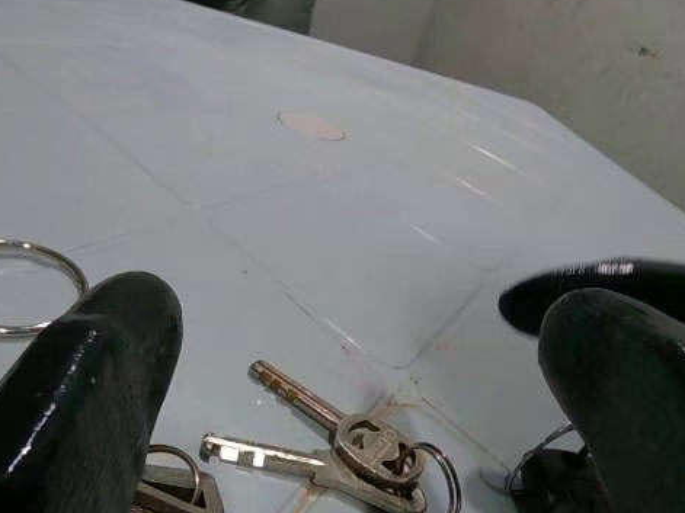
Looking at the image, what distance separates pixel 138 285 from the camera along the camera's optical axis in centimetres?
9.1

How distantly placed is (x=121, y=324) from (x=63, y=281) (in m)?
0.122

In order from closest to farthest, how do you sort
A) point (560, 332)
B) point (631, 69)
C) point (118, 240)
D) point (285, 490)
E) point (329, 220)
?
point (560, 332) < point (285, 490) < point (118, 240) < point (329, 220) < point (631, 69)

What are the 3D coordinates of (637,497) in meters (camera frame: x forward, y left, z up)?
(0.077, -0.038, -0.031)

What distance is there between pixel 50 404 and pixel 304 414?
0.116m

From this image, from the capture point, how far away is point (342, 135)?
420 mm

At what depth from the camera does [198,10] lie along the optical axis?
2.176ft

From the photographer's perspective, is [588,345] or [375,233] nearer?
[588,345]

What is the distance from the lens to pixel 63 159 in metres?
0.249

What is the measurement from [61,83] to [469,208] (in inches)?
9.97

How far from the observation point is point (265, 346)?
0.190 meters

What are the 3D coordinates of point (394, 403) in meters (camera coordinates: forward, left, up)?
(0.190, -0.017, -0.047)

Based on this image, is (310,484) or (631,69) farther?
(631,69)

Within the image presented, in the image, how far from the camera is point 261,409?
0.548 feet

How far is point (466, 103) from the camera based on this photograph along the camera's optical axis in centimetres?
73.5

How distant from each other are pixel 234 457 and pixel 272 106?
1.061ft

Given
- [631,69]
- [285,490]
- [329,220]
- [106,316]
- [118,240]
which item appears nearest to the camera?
[106,316]

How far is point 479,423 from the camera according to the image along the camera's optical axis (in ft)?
0.642

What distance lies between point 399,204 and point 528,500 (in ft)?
0.641

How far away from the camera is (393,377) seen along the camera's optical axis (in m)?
0.200

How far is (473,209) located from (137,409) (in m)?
0.316

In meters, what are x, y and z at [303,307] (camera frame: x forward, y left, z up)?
(0.215, 0.014, -0.019)

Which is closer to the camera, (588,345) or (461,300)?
(588,345)
